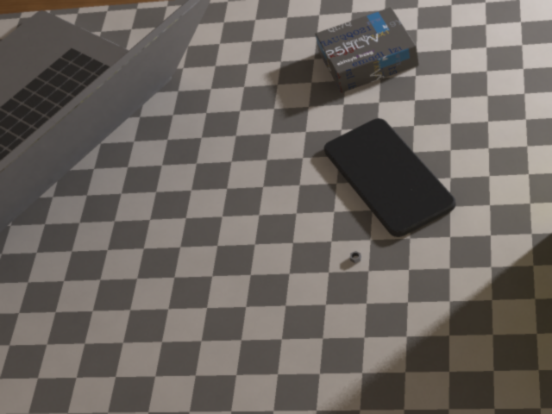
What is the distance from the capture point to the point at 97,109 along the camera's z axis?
45.00 inches

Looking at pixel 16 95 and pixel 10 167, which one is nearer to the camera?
pixel 10 167

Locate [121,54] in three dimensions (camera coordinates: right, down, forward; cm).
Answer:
(-17.4, -17.1, 135.9)

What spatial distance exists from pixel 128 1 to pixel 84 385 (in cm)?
186.3

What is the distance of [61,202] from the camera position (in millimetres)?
1237

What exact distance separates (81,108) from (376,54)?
0.335 m

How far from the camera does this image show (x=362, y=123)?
123.4cm

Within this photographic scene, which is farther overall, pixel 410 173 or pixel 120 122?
pixel 120 122

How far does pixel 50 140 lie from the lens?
1.085 metres

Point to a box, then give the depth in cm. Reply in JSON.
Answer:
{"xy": [366, 49], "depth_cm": 126.6}

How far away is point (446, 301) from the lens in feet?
3.506

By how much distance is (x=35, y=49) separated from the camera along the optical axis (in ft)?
4.569

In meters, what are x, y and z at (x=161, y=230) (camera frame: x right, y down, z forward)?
(-0.112, 0.023, 1.186)

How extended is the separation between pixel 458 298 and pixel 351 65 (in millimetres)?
305

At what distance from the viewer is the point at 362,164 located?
1185mm

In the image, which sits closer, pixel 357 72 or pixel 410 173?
pixel 410 173

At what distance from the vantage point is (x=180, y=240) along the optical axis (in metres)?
1.173

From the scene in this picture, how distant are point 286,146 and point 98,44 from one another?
28.6cm
